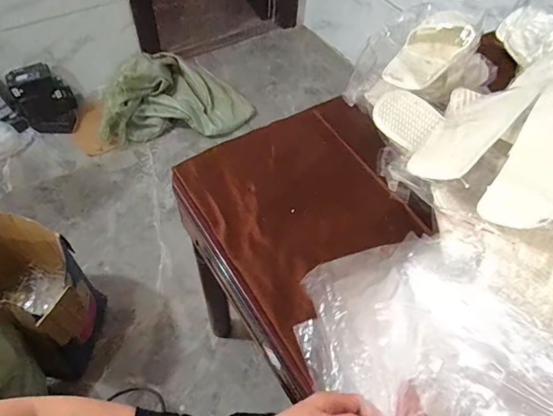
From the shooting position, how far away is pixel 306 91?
6.626 ft

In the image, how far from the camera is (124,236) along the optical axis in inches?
59.38

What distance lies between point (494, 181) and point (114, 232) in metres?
1.339

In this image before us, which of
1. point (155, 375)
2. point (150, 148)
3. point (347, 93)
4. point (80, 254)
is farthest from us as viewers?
point (150, 148)

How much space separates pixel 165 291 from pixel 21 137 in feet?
3.371

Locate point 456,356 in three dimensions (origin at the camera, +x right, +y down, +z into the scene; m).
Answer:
(0.210, 0.176, 0.478)

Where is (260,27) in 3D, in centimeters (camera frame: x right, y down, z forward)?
(-10.4, -107.6, 245.7)

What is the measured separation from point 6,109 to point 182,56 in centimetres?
86.2

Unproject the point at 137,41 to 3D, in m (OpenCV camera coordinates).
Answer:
(-0.706, -0.840, 2.011)

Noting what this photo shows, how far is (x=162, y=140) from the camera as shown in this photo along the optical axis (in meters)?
1.778

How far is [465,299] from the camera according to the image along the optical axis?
1.610 feet

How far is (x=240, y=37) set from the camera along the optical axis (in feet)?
7.793

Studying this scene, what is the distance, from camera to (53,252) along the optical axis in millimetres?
1253

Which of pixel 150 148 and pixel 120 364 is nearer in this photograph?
pixel 120 364

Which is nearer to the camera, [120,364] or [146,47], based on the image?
[120,364]

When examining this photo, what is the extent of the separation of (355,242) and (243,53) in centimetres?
190.6

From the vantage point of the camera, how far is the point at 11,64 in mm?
1658

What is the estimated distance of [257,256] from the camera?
0.602 meters

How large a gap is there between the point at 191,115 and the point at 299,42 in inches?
37.81

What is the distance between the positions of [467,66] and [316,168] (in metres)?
0.378

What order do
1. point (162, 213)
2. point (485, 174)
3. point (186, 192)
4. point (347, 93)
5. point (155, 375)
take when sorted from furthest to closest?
point (162, 213) > point (155, 375) > point (347, 93) > point (186, 192) > point (485, 174)

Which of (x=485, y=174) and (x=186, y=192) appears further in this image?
(x=186, y=192)

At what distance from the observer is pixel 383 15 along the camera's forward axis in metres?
1.959
